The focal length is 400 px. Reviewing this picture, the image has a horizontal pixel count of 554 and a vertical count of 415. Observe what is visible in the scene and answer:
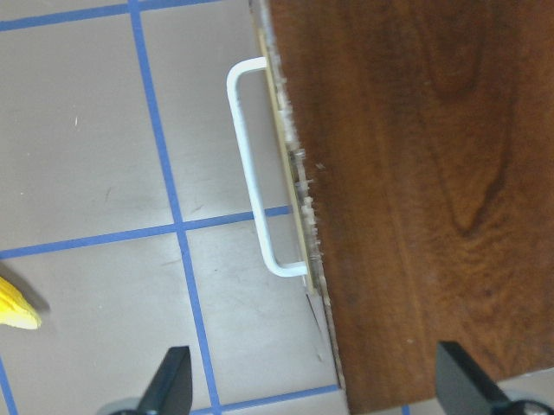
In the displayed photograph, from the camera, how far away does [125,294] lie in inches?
18.63

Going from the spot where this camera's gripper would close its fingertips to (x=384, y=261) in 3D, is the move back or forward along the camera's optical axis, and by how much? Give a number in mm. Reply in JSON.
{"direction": "forward", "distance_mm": 104}

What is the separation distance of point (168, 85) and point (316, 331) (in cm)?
33.8

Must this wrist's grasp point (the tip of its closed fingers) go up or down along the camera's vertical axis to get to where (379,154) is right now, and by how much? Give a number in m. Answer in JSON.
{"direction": "up", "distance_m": 0.092}

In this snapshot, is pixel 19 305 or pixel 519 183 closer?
pixel 519 183

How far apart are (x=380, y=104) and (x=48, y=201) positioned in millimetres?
383

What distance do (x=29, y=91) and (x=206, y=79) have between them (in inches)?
7.41

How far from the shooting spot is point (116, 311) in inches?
18.73

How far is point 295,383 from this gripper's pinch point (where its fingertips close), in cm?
38.6

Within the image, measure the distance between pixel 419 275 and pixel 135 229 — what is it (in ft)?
1.061

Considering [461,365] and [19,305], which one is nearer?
[461,365]

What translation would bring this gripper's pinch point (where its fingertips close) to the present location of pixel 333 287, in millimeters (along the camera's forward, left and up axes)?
(104, -23, 6)

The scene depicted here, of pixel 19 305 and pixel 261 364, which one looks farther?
pixel 261 364

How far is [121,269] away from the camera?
0.468 m

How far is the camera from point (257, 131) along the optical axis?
0.452 meters

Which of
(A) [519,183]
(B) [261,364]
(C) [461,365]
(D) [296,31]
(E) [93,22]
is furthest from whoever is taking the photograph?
(B) [261,364]

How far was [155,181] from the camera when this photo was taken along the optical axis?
453mm

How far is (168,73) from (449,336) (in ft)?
1.214

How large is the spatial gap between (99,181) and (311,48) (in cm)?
31.2

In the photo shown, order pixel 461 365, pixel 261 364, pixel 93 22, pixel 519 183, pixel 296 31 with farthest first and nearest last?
pixel 261 364 → pixel 93 22 → pixel 519 183 → pixel 296 31 → pixel 461 365

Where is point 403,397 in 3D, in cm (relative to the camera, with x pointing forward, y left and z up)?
(28.2, -8.7, -13.2)

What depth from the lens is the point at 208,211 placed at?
1.520 feet

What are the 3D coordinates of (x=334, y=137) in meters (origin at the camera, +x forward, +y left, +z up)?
(0.248, -0.034, 0.045)

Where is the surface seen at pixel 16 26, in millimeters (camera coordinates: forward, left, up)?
(416, 274, 191)

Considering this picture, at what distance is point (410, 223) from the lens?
0.261 metres

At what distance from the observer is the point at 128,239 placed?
462 mm

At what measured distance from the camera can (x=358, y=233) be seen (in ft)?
0.851
